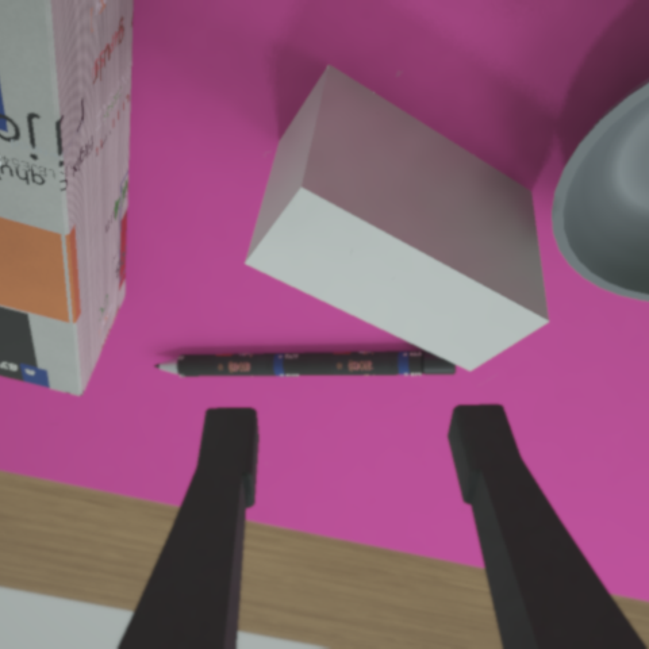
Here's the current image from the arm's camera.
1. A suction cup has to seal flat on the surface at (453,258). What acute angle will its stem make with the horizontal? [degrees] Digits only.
0
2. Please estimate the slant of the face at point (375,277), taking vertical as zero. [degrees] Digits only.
90
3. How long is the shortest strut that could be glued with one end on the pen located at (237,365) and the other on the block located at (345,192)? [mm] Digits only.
57
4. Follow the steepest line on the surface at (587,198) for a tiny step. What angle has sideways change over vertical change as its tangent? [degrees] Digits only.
43
